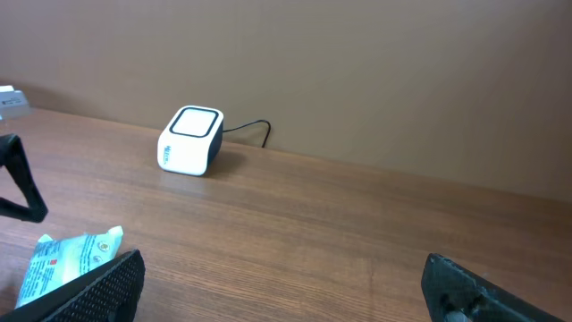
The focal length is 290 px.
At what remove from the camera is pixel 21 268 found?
0.294m

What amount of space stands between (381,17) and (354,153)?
10.32 inches

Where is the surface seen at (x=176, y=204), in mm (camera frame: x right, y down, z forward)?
(-156, 65, 423)

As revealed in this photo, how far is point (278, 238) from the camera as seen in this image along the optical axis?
0.383m

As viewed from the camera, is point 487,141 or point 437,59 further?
point 487,141

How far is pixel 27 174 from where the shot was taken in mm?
248

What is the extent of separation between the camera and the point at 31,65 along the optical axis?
0.665 meters

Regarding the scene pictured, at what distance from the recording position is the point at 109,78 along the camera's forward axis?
64.4 cm

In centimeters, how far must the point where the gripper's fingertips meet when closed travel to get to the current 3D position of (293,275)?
25.4

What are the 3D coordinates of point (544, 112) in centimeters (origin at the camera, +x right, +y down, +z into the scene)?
(47.6, -8.7, 52.2)

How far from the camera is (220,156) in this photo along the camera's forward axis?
22.72 inches

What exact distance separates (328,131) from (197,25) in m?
0.335

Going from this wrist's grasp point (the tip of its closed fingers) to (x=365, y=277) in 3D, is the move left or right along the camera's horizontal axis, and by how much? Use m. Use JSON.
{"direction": "right", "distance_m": 0.096}

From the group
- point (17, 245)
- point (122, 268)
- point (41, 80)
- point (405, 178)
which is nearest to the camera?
point (122, 268)

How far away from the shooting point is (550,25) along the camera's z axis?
1.543ft

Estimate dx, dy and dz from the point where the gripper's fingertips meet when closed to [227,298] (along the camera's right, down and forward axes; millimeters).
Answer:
(-56, 105, 198)

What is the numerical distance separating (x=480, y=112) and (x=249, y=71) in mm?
450

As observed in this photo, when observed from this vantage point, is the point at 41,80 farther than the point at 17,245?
Yes

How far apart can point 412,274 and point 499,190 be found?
0.376 m

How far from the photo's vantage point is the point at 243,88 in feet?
1.974

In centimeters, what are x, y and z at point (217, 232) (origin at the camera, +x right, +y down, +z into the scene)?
(-8.6, 9.4, 38.0)

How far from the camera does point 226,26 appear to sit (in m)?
0.556

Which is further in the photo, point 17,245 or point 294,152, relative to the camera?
point 294,152

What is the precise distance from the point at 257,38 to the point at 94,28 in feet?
1.162

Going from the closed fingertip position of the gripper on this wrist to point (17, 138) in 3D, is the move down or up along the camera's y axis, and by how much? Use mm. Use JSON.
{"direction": "up", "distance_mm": 53}

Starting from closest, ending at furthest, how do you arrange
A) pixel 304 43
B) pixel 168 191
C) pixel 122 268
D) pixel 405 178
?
pixel 122 268 < pixel 168 191 < pixel 304 43 < pixel 405 178

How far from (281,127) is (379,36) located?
256 mm
